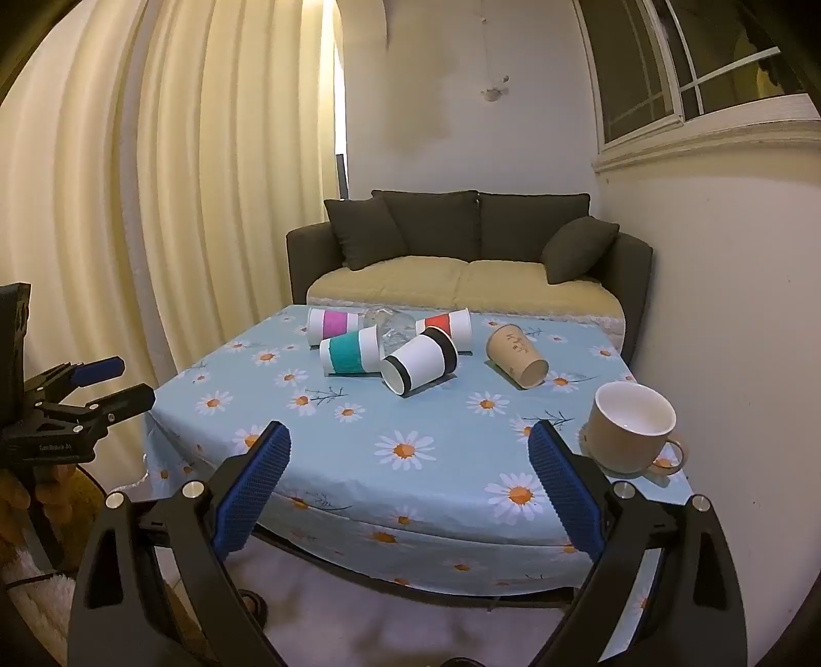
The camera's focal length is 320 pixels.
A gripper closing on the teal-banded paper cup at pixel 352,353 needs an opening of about 61 mm.
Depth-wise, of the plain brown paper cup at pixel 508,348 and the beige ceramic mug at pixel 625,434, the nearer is the beige ceramic mug.
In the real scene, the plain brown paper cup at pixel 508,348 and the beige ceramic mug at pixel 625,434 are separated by 224 mm, point to point.
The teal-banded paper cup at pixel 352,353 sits 454 mm from the camera.
